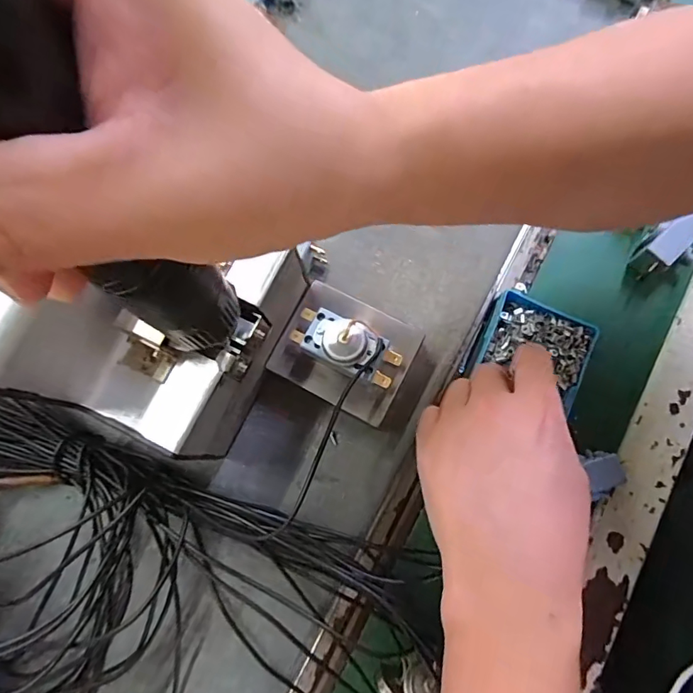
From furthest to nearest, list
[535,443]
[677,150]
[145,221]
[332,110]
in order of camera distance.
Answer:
[535,443] → [677,150] → [332,110] → [145,221]

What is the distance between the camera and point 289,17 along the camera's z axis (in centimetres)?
38.3

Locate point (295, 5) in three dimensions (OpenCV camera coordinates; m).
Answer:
(-0.041, -0.275, 0.381)

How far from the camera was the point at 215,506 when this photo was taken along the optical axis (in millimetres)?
276

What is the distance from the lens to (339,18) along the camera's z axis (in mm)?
382

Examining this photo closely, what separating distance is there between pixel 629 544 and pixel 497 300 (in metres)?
0.182

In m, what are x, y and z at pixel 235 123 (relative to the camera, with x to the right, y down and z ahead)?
(-0.022, -0.044, 0.093)

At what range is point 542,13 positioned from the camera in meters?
0.374

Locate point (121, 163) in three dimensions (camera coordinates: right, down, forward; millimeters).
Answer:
(-39, -32, 82)

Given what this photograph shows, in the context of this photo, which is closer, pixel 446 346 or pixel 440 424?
pixel 440 424

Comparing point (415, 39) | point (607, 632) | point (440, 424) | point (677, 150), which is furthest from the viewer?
point (415, 39)

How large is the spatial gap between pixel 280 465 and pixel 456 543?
0.433 feet

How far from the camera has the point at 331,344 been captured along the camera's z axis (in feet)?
0.905

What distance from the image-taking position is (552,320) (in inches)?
12.78

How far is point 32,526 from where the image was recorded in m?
0.303

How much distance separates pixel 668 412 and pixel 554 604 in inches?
7.99

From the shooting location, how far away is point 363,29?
37.8 centimetres

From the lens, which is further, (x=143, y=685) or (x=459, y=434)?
(x=143, y=685)

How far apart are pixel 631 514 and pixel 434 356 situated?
167mm

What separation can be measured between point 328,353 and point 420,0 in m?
0.311

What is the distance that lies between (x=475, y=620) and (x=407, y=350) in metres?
0.148

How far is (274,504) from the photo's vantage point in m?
0.297

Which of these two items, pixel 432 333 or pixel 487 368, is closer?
pixel 487 368
